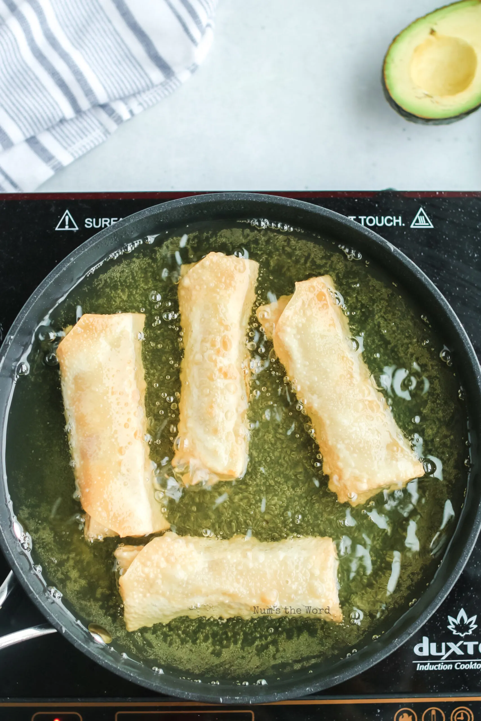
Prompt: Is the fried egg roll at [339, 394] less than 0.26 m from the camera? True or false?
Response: False.

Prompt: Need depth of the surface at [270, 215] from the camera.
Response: Roughly 0.50 m.

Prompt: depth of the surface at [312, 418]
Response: Roughly 0.50 m.

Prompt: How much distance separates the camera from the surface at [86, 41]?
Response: Roughly 0.53 m.

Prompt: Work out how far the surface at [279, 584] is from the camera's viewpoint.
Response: Roughly 0.49 m.

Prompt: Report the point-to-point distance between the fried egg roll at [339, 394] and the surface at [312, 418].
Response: Roughly 0.02 m.

